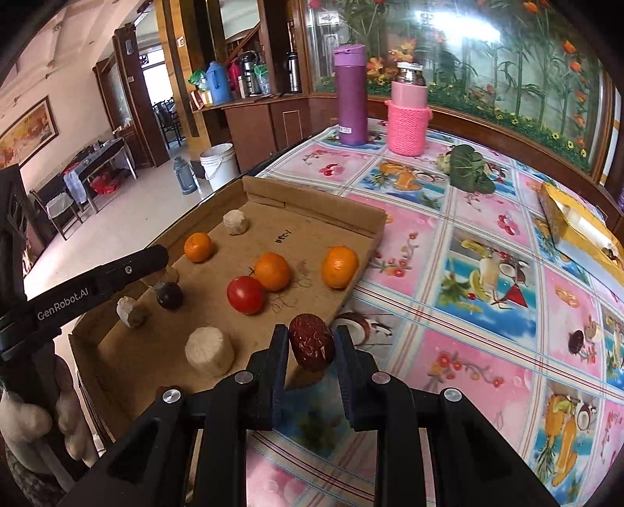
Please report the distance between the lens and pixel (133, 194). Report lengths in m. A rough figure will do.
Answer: 2.3
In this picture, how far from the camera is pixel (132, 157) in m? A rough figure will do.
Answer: 2.6
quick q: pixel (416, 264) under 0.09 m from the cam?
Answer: no
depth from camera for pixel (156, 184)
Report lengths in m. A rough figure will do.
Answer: 2.3
